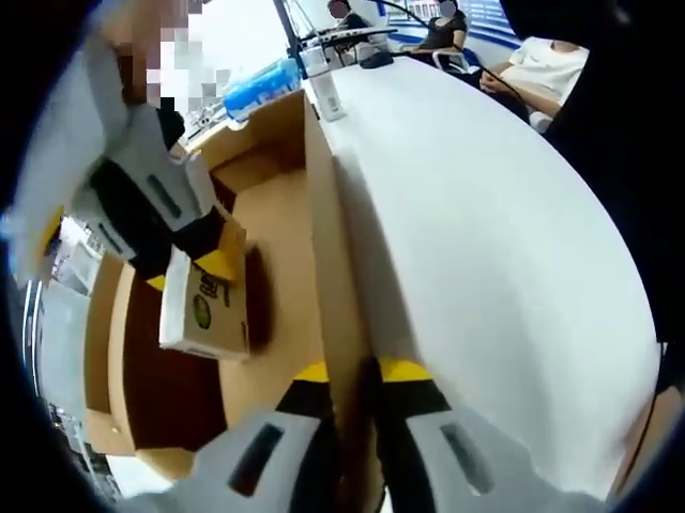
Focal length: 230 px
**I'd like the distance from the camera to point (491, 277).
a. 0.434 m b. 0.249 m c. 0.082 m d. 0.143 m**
d.

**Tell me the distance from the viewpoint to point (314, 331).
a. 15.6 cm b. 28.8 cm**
a.

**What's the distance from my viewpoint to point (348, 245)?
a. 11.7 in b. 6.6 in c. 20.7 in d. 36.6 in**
b.

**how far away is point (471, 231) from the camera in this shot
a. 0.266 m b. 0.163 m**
b.

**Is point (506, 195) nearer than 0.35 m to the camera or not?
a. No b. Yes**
b.

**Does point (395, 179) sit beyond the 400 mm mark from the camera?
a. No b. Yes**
a.

